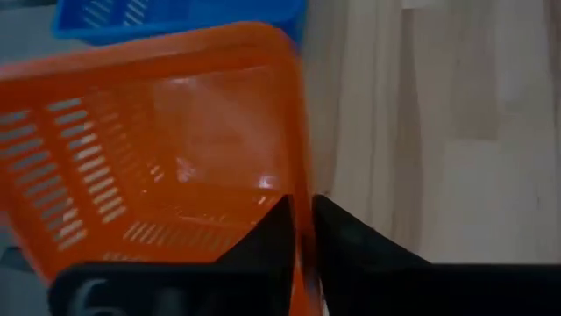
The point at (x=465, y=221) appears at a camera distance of 0.269 meters.
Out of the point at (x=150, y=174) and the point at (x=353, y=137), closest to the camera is the point at (x=150, y=174).
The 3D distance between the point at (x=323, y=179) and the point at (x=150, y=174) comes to 0.182 meters.
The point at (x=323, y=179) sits 0.313 meters from the camera.
